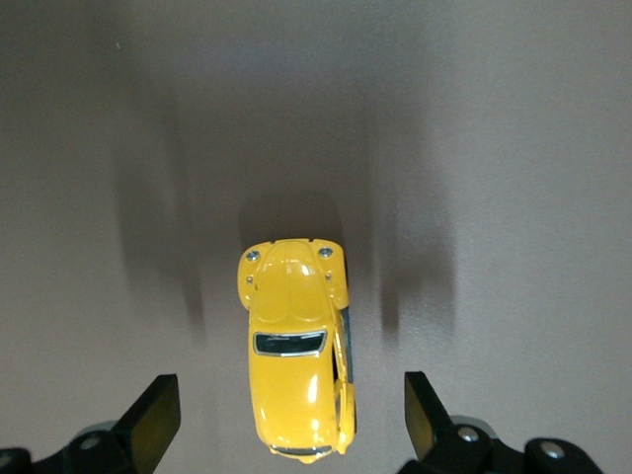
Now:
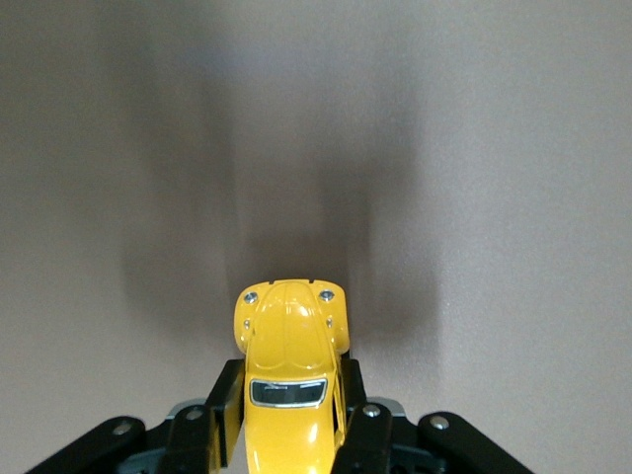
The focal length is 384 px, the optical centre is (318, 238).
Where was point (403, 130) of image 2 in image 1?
out of view
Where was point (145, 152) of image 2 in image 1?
out of view
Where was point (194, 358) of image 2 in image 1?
out of view
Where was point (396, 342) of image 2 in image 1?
out of view
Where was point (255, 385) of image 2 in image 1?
moved
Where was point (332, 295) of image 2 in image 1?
moved
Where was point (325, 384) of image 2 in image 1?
moved
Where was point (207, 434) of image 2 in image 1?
on the gripper
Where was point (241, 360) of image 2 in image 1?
on the gripper
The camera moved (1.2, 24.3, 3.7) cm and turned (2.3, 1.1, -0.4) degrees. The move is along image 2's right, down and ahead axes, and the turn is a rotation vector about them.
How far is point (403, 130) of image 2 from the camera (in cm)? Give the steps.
In image 1: out of view, so can't triangulate
Depth by eye ≈ 15.5 cm
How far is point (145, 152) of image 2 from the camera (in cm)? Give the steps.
In image 1: out of view, so can't triangulate
Depth by eye ≈ 16.4 cm
